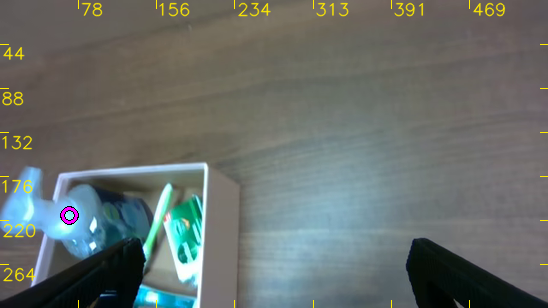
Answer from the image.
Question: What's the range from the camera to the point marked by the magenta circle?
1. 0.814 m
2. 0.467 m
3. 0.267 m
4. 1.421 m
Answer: 3.

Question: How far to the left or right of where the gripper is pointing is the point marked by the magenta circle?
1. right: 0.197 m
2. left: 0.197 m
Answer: 2.

